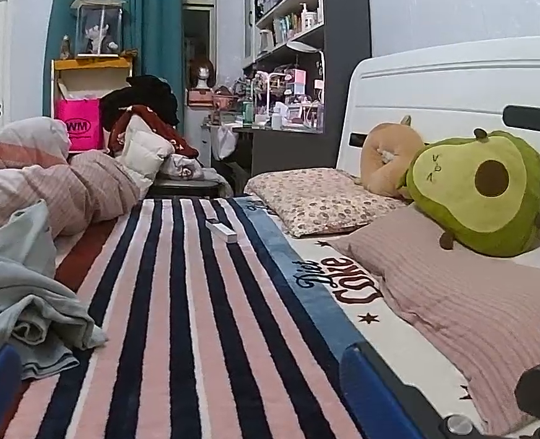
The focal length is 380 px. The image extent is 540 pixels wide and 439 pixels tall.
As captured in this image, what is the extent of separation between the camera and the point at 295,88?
223.6 centimetres

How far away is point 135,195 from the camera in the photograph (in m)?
1.184

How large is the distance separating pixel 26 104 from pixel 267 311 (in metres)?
2.959

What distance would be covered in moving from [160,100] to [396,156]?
1.491 m

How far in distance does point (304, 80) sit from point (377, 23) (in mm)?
725

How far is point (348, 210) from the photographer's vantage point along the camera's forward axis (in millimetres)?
1093

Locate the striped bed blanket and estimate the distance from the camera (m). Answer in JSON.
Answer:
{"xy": [184, 374], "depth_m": 0.436}

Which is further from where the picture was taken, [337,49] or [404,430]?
[337,49]

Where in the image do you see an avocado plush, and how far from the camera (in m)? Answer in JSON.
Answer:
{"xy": [482, 189], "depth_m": 0.740}

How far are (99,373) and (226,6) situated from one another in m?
3.183

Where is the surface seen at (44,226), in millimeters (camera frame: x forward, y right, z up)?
(536, -361, -10)

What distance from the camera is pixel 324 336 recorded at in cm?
56.8

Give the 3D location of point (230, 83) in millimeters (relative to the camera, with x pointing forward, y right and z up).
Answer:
(3038, -292, 1134)

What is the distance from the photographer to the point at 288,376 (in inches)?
18.18

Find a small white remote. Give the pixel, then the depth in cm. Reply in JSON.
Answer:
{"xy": [223, 230], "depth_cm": 102.0}

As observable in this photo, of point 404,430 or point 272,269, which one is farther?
point 272,269

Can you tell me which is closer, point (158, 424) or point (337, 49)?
point (158, 424)

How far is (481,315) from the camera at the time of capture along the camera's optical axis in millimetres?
499

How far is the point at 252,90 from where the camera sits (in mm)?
2626

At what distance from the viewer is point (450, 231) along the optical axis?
0.792 m
